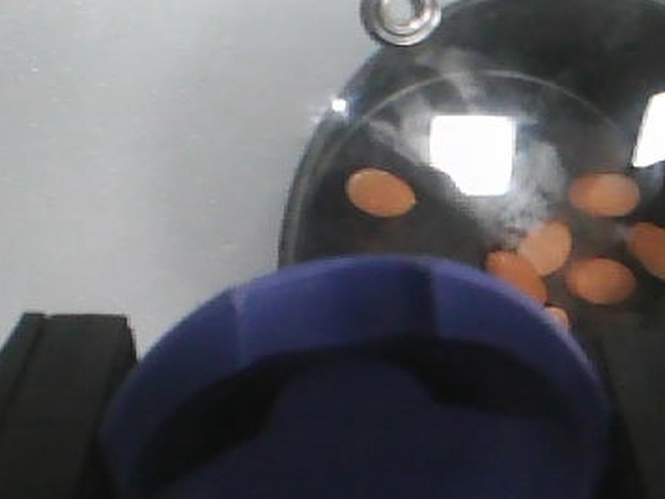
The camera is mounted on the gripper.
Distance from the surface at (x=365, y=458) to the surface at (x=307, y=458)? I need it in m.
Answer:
0.006 m
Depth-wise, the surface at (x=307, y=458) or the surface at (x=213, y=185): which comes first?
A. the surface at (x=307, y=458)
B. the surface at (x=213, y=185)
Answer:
A
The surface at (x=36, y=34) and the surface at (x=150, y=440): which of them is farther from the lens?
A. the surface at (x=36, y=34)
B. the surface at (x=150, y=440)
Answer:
A
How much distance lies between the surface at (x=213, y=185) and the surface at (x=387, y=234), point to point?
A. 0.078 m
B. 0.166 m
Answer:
A
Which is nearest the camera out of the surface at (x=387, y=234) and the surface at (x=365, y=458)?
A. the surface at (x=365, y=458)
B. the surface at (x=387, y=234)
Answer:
A
